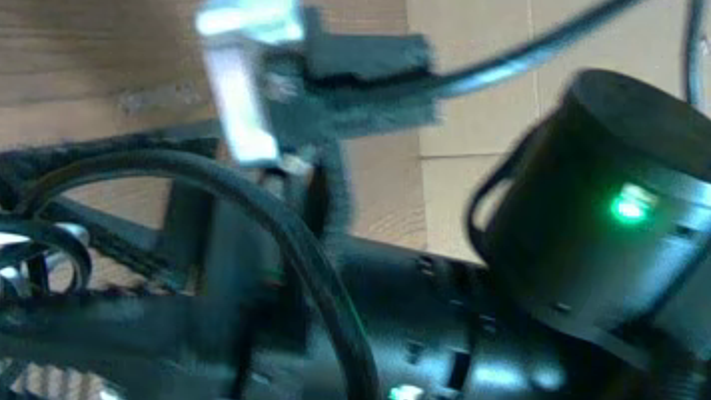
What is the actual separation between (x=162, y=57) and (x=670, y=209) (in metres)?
0.386

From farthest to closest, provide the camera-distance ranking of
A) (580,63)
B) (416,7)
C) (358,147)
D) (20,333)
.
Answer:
(416,7)
(580,63)
(358,147)
(20,333)

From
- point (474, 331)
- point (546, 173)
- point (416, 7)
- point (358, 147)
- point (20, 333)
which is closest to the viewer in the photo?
point (20, 333)

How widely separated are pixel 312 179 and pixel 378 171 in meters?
0.624

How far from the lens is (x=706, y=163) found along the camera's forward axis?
0.164m

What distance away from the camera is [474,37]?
85.5cm

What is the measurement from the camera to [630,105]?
0.587 ft

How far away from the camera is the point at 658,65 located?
75.8 centimetres

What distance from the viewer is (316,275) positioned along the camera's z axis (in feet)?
0.325

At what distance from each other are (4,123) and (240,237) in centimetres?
24.4

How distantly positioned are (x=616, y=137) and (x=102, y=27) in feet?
1.153

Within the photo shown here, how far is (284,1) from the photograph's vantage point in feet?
0.515

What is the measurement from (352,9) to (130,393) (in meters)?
0.652

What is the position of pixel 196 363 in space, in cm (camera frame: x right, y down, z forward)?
(-3.6, 3.7, 14.7)

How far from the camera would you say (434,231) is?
0.932m

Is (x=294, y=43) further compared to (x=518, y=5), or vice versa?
(x=518, y=5)

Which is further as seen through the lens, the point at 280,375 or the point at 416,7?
the point at 416,7

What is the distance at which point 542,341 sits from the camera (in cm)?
20.1

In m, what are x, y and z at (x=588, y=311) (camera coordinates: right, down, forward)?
(0.064, 0.031, 0.176)

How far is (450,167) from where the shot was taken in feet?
2.970

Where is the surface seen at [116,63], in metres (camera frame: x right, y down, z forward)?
(-0.154, -0.088, 0.424)

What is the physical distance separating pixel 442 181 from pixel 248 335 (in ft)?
2.528
